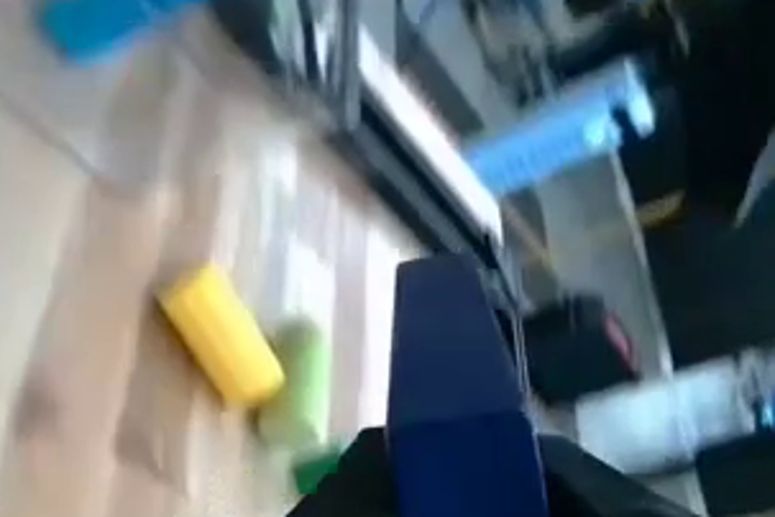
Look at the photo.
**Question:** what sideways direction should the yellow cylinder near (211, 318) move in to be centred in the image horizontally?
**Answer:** right

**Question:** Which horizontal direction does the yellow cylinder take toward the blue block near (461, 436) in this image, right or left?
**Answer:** right

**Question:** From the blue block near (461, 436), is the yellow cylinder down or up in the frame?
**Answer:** up

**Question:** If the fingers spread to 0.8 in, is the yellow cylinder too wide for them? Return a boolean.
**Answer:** true

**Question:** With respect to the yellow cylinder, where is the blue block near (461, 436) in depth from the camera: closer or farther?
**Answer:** closer

